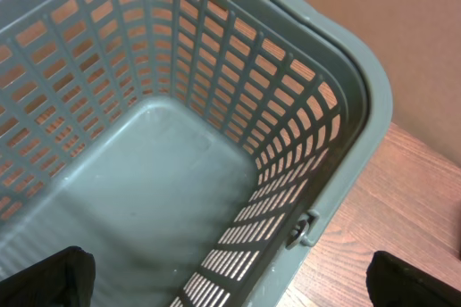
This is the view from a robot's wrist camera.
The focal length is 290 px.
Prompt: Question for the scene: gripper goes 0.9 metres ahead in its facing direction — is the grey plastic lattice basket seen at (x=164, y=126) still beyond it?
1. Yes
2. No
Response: 2

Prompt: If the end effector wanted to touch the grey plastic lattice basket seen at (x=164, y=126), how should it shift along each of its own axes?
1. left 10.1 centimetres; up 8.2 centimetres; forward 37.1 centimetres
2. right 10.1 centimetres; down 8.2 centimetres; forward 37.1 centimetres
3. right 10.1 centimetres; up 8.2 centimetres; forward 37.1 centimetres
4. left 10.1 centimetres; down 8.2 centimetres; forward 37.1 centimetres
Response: 4

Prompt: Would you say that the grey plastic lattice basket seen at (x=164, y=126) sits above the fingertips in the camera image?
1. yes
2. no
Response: 1

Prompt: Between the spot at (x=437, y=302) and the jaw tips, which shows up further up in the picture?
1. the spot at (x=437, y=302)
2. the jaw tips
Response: 2

